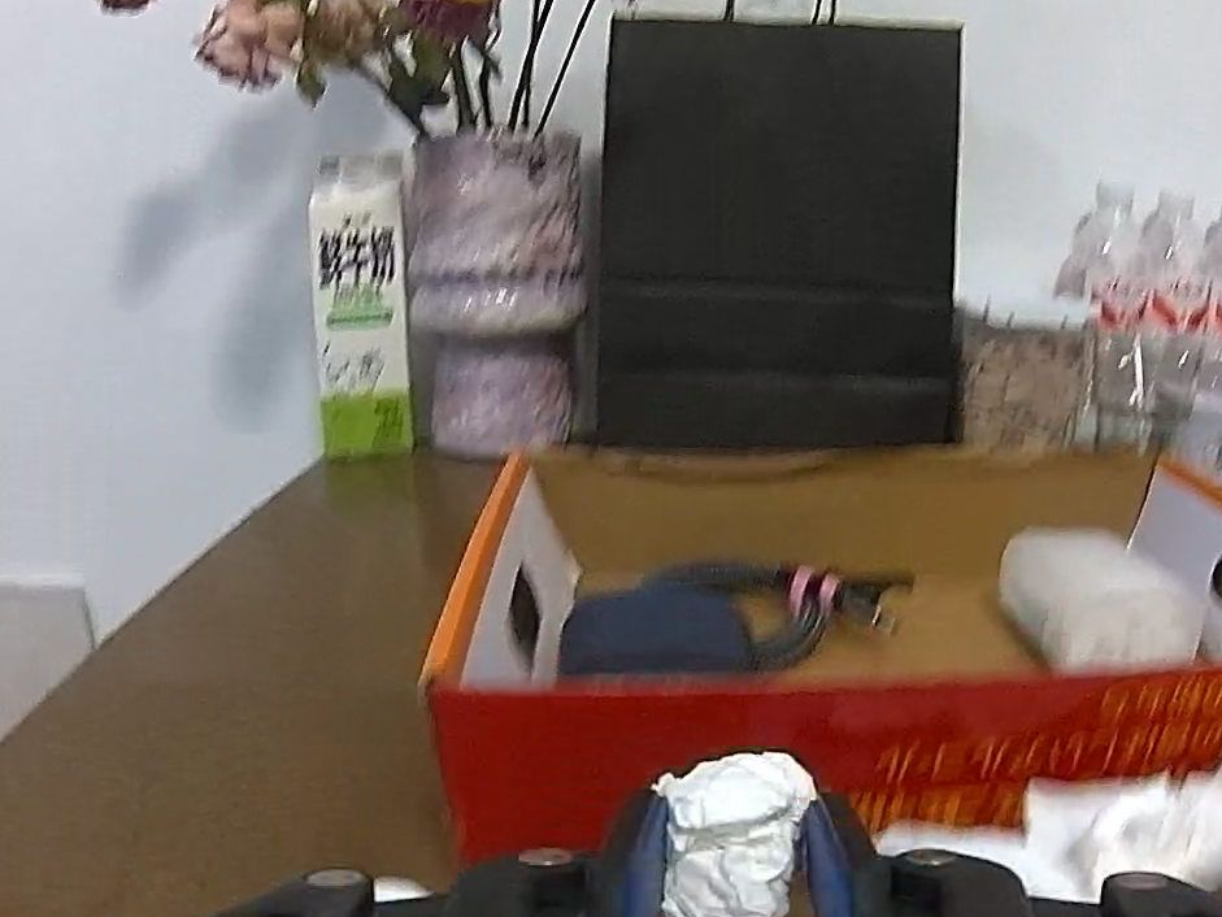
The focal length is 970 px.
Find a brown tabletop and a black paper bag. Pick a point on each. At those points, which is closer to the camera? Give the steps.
Brown tabletop: pixel (229, 640), depth ≈ 41.8 cm
Black paper bag: pixel (779, 226), depth ≈ 65.8 cm
Comparison: 41.8 < 65.8
Answer: brown tabletop
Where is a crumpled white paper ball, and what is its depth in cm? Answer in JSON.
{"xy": [734, 852], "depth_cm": 13.2}
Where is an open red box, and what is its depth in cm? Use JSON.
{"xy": [878, 743], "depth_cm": 25.4}
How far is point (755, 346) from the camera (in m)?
0.683
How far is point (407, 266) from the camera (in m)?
0.674
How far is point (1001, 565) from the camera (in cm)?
44.5
